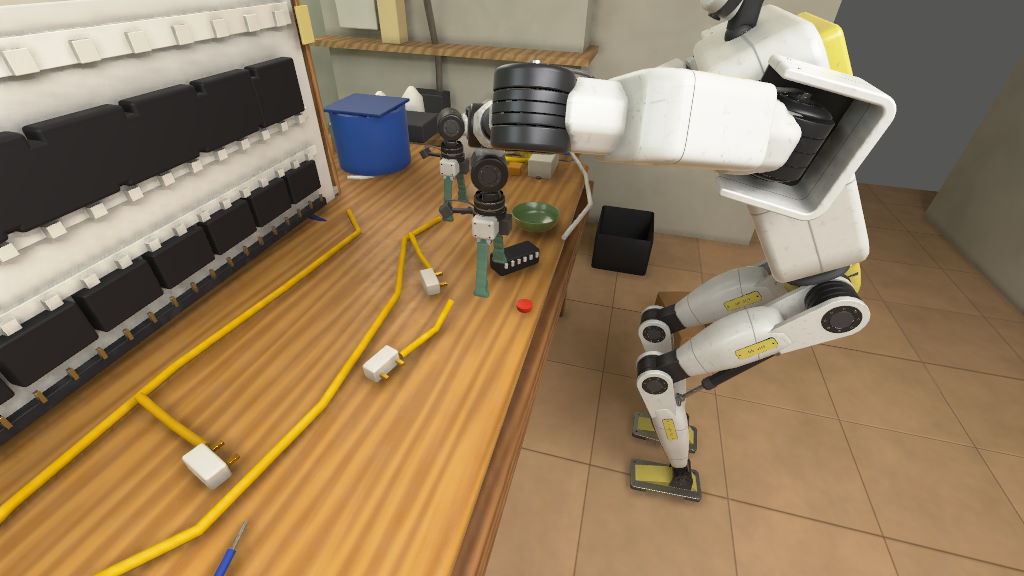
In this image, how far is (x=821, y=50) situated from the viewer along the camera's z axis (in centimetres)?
68.4

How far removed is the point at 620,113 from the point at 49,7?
936 millimetres

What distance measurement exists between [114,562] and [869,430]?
218.7 cm

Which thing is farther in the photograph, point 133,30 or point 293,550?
point 133,30

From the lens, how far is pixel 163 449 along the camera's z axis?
78.4 centimetres

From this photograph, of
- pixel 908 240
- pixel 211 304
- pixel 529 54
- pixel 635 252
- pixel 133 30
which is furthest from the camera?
pixel 908 240

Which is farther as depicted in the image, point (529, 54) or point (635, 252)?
point (635, 252)

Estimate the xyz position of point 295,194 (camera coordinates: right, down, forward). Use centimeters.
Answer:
(-62.7, -27.1, 132.2)

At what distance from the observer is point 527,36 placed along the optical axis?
223.2cm

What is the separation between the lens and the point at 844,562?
133.7 cm

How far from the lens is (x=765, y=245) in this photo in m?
0.895

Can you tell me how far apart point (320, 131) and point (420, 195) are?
370mm

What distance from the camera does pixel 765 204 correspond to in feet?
2.274

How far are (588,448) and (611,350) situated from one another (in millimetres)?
527

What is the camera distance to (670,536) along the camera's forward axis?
4.549 ft

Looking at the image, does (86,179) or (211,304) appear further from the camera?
(211,304)

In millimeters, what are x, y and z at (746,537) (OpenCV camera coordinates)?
(713, 759, 1389)

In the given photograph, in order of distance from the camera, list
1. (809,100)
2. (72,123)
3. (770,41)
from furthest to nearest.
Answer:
(72,123) → (770,41) → (809,100)

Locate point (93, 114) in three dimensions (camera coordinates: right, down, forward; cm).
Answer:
(-72.7, -30.2, 79.4)

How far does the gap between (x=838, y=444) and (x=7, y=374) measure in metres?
2.256

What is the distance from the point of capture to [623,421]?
1.724 metres

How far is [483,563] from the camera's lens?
74.5cm

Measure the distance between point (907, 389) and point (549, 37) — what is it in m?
2.206
